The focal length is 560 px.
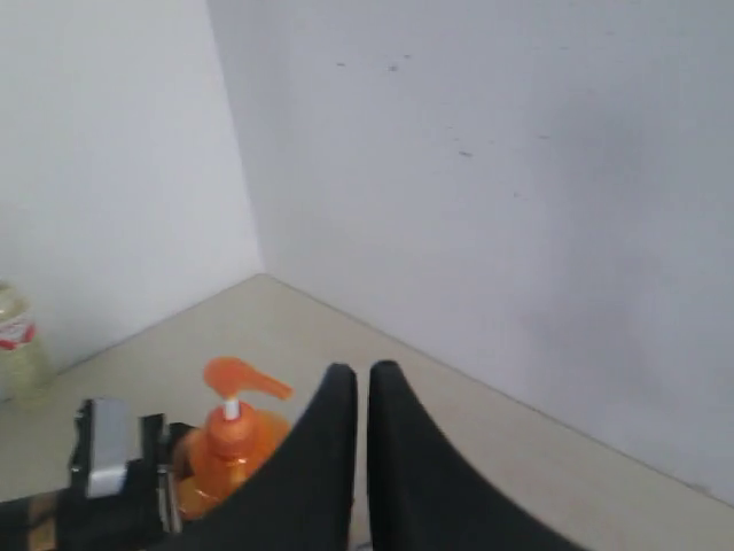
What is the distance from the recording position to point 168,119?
0.91m

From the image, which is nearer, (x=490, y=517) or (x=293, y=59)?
(x=490, y=517)

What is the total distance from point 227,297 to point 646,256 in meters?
0.82

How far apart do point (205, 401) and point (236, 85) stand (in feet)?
1.65

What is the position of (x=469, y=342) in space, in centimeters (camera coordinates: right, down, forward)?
(14.2, 12.0, 76.8)

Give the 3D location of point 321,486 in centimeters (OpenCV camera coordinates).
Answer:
(-0.6, 3.0, 7.3)

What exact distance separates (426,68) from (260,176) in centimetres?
45.1

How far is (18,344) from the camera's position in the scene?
819 mm

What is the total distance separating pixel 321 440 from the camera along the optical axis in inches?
3.33

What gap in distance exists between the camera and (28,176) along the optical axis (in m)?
0.80

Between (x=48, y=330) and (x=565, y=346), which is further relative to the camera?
(x=48, y=330)

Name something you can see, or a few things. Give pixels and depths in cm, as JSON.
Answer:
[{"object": "pale bottle", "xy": [17, 338], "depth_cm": 81.4}]

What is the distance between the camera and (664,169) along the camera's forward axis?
1.577 ft

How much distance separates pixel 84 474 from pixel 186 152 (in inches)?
25.71

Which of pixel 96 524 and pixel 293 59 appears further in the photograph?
pixel 293 59

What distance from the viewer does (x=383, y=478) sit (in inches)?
3.13

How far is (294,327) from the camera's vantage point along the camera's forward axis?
100.3cm

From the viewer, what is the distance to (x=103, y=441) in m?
0.40
